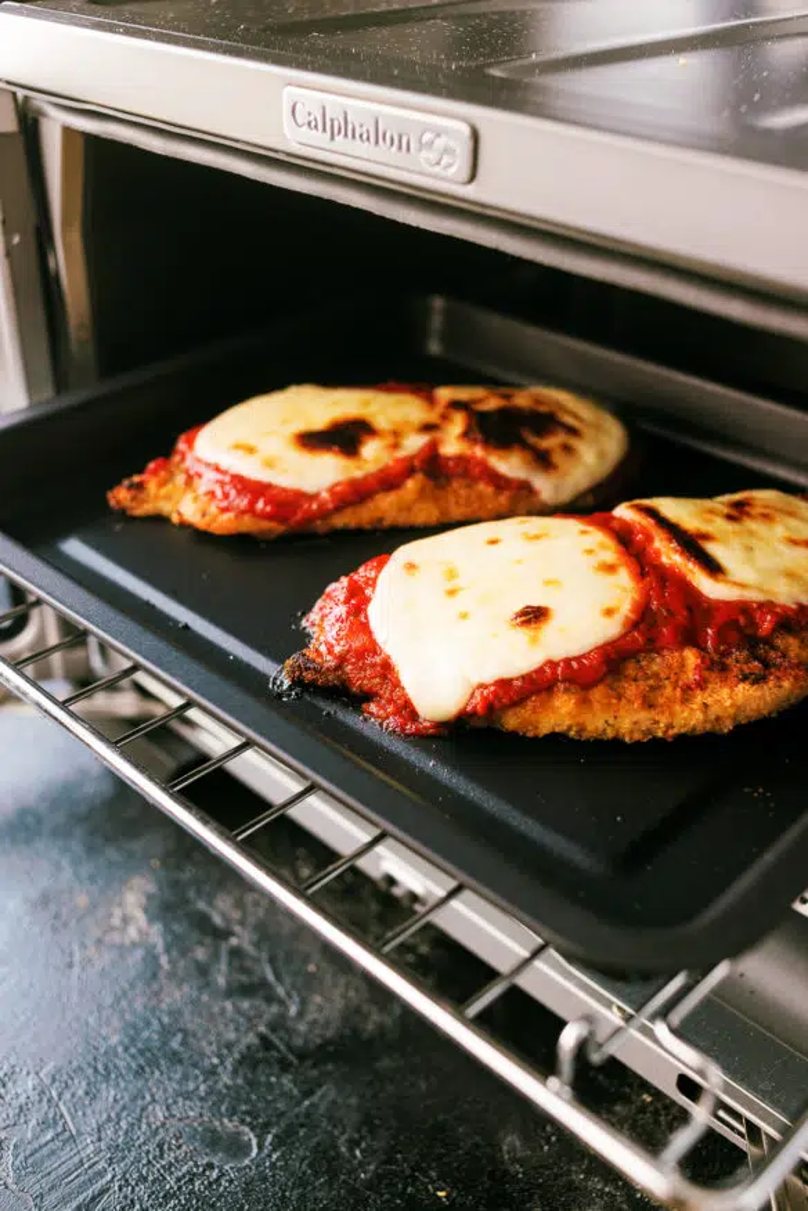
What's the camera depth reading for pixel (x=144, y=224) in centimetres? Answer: 69.7 centimetres from the camera.
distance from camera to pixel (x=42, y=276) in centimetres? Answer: It's 68.2 centimetres away.
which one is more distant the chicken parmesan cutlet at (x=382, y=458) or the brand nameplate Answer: The chicken parmesan cutlet, it's more distant.
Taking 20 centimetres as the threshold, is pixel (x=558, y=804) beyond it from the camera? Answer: yes
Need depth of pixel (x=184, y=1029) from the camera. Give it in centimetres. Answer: The depth is 65.8 centimetres.
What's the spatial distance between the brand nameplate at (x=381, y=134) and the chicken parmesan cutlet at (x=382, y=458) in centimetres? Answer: Somewhere around 17.5 centimetres.
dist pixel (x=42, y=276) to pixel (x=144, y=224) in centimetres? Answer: About 4.5 centimetres, straight-line.
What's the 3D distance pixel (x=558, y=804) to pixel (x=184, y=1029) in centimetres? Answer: Just about 18.7 centimetres.
